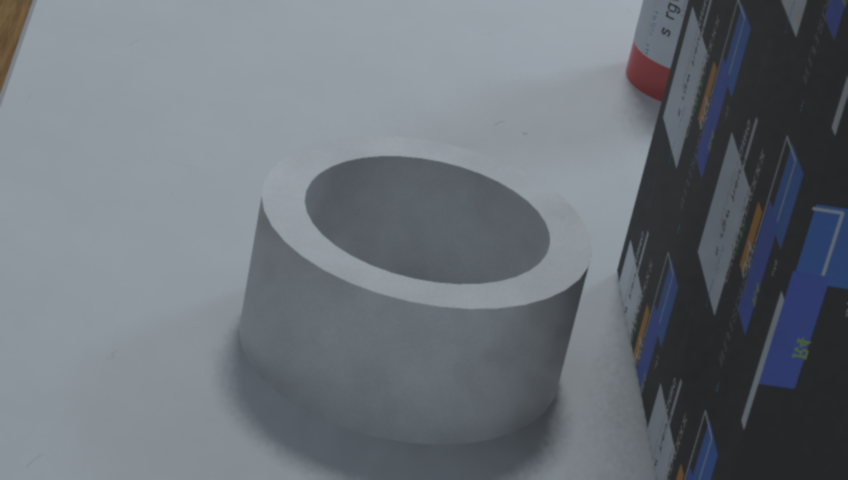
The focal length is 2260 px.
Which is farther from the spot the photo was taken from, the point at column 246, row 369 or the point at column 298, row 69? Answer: The point at column 298, row 69
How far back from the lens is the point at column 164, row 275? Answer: 72.3 cm
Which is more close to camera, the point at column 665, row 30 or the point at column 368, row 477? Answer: The point at column 368, row 477
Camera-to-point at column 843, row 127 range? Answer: 54.2 cm
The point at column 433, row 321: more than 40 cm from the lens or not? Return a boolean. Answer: True
